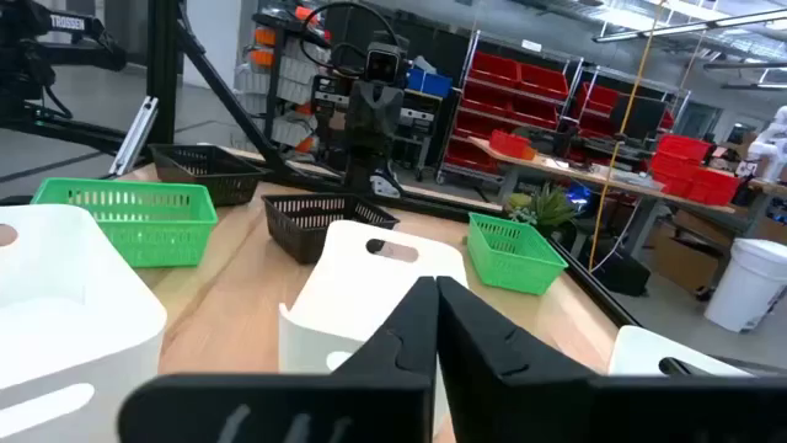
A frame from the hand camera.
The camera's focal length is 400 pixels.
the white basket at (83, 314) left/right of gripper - left
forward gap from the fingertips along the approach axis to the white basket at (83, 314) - 6.9 inches
